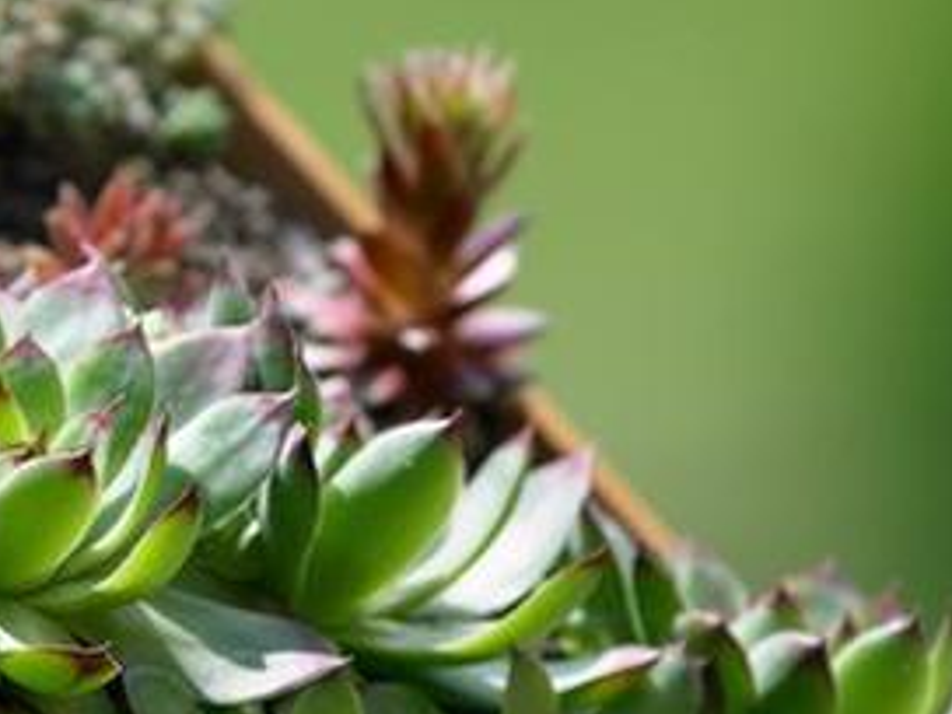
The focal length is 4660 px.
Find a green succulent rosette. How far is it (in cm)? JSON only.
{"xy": [36, 481], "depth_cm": 56.9}
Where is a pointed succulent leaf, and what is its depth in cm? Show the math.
Position in the image: (222, 645)
Opposite edges: (103, 621), (344, 666)
Span in the image = √((344 - 103)² + (666 - 621)²) = 245 px
Actual span ≈ 3.1 cm
Depth = focal length × actual span / span in the image = 4660 × 3.1 / 245 = 59.0 cm
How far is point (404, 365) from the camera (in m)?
0.726
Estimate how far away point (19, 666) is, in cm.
57.7
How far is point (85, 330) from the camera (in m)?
0.613
